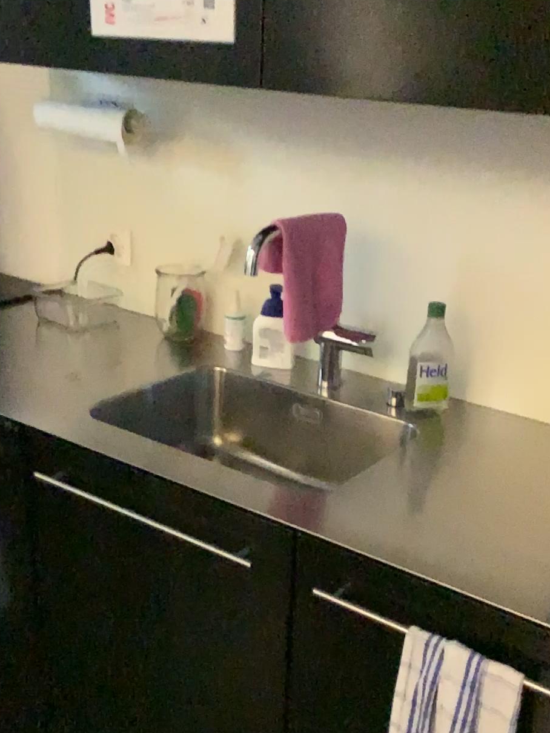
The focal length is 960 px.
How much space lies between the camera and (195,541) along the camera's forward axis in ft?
4.67

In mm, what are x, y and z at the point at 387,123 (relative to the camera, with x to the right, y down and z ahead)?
(201, -435, 1750)

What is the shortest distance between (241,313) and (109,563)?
65cm

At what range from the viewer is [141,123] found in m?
2.09

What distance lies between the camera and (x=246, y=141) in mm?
1949

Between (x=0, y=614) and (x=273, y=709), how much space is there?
644mm

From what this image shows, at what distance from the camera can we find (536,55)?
3.98ft

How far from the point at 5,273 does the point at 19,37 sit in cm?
85

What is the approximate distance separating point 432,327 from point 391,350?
10 centimetres

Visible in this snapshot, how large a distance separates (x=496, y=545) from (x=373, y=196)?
2.57 feet

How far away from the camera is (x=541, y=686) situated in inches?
44.2

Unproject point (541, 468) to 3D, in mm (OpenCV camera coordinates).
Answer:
(425, 163, 1526)

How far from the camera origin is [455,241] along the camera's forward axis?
1724 mm

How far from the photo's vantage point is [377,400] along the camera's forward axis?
1815mm

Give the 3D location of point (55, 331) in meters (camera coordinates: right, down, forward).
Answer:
(-0.49, -0.08, 2.16)

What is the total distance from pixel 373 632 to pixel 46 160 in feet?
4.89

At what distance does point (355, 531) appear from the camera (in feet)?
4.23

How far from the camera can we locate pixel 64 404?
1689mm
